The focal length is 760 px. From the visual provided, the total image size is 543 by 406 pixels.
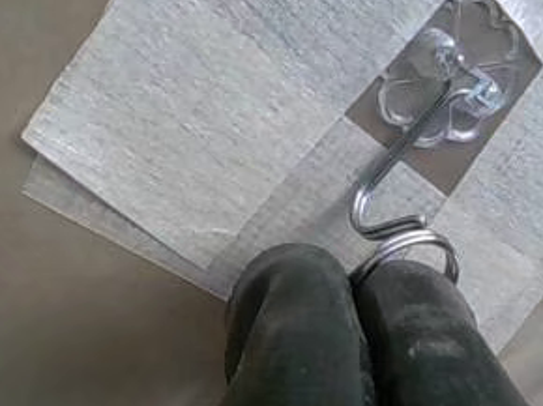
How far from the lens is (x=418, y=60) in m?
0.105

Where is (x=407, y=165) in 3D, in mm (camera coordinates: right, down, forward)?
(20, -6, 112)

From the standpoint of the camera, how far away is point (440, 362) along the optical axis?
7.5cm

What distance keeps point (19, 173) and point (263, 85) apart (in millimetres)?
33

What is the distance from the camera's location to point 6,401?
0.107 meters

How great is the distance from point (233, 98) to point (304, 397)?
4.6 centimetres

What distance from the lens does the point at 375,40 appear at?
102mm

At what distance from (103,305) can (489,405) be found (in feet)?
0.197

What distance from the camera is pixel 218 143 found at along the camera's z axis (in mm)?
101

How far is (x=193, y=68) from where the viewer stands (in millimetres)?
96

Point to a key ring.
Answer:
(409, 253)

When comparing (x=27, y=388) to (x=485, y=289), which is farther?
(x=485, y=289)

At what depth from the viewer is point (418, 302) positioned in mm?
101

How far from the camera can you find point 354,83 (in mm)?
104

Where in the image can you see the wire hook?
(362, 204)

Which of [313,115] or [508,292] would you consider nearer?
[313,115]

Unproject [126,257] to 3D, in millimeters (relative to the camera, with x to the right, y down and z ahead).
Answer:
(-20, 8, 104)

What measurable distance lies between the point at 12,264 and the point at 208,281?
0.090 feet

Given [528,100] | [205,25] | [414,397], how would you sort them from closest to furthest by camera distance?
[414,397] → [205,25] → [528,100]
